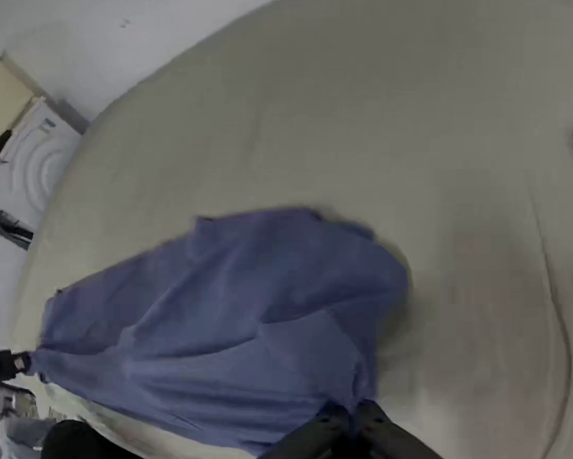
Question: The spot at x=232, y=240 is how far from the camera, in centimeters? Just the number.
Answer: 26.7

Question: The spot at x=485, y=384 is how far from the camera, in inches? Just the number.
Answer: 4.8

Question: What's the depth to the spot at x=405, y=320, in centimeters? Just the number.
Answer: 16.5

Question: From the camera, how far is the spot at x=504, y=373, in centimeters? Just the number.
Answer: 11.9

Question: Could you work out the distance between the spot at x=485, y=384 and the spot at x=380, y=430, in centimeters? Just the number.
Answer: 10.0

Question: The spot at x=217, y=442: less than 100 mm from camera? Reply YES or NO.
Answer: NO.

